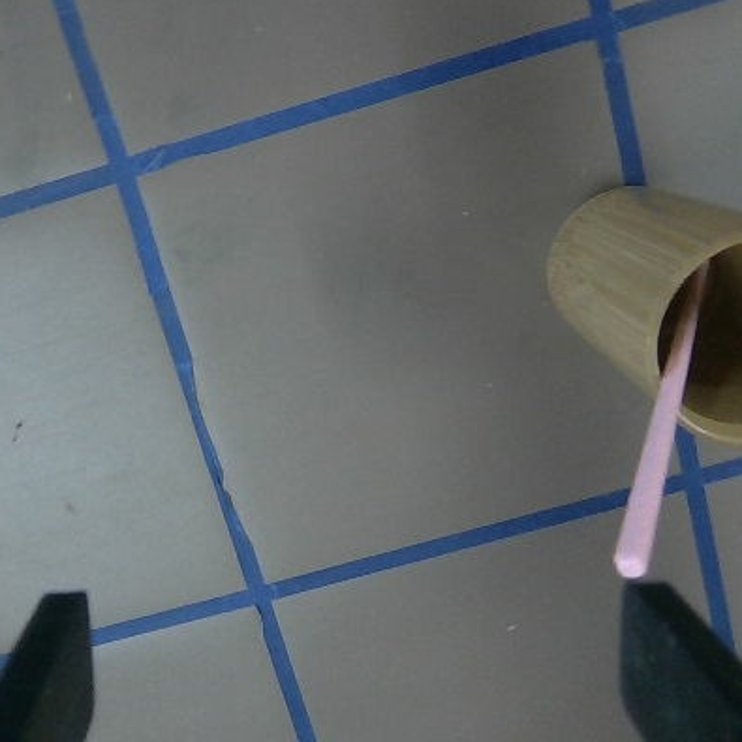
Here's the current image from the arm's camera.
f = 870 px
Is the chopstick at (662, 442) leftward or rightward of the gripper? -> right
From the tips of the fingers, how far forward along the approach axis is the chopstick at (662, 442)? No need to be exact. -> 12 centimeters
